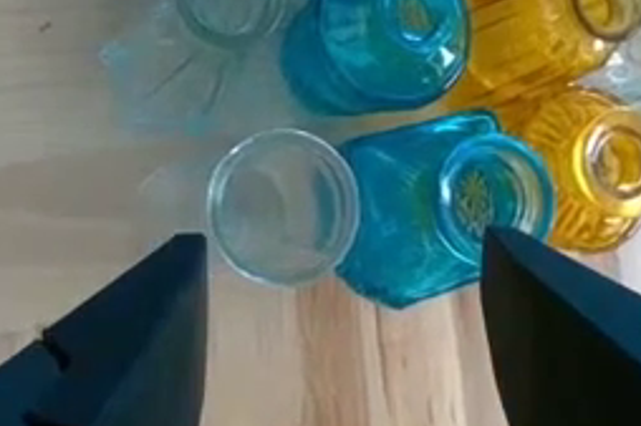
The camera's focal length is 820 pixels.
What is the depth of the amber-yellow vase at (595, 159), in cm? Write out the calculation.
Actual span: about 6.6 cm
Opposite edges: (568, 89), (626, 237)
Apparent span = sqrt((626 - 568)^2 + (237 - 89)^2) = 159 px
Distance = focal length * actual span / apparent span = 820 * 6.6 / 159 = 34.0 cm
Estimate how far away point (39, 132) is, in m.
0.365
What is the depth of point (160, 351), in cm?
7.6
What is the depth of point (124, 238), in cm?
36.9
